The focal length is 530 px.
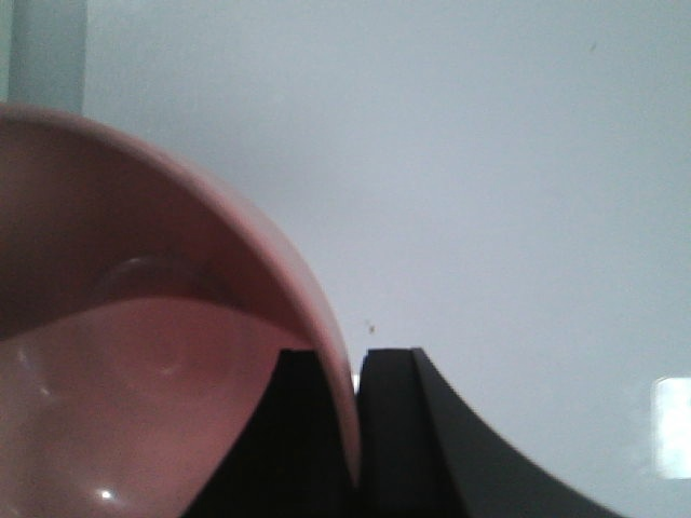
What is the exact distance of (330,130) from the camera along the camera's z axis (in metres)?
0.310

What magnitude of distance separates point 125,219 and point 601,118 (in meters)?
0.309

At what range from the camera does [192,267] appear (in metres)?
0.157

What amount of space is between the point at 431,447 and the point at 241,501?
0.029m

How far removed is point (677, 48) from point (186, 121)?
0.322 meters

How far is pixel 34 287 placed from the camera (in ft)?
0.483

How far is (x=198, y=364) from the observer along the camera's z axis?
15.6cm

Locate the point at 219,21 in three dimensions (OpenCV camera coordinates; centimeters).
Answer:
(-6.9, -12.7, 30.1)

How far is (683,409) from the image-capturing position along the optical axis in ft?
1.127

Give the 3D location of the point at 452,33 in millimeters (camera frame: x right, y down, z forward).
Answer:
(67, -130, 327)

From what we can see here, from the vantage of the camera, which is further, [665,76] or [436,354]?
[665,76]

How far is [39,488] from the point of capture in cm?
14.6

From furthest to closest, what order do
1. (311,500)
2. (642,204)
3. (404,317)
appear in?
(642,204), (404,317), (311,500)

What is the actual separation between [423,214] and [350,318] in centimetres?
7.6

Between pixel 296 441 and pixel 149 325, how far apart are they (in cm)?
9.1

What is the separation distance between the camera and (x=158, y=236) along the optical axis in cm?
15.0

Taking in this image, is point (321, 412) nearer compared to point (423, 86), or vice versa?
point (321, 412)

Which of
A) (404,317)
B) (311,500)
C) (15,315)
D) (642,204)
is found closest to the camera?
(311,500)

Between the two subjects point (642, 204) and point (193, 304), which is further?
point (642, 204)

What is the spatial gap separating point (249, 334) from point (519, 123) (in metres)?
0.245

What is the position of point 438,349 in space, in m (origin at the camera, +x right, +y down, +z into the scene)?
(0.057, 0.061, 0.316)

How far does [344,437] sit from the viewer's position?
0.083 m

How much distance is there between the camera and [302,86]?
0.308 m
